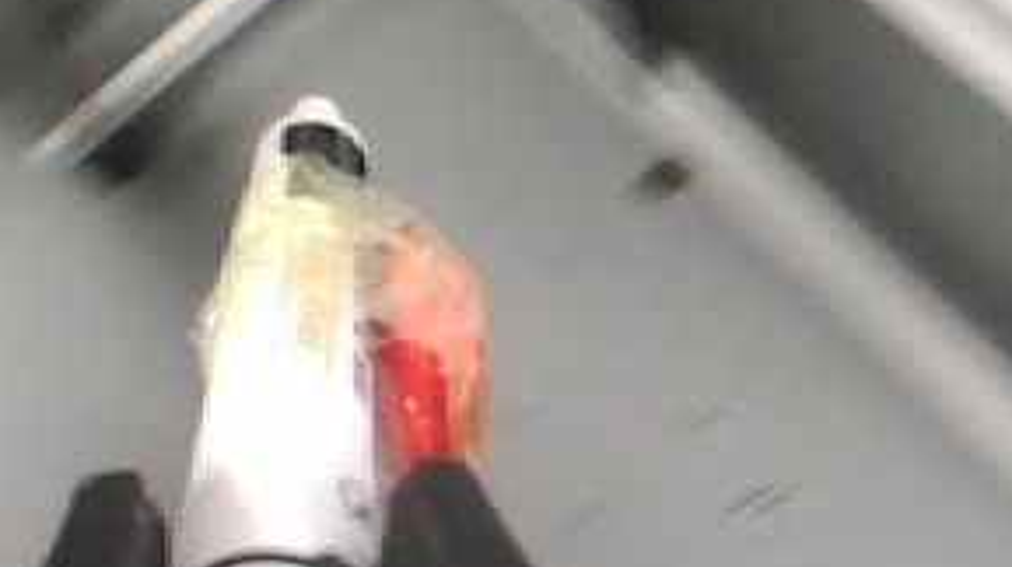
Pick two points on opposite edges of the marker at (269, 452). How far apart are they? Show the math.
Real size ~ 1.3 cm
Opposite edges: (198, 448), (376, 458)
Size in the image = sqrt((376 - 198)**2 + (458 - 448)**2) = 178 px
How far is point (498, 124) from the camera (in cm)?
126.8
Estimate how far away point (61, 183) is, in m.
1.380
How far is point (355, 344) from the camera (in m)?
0.140
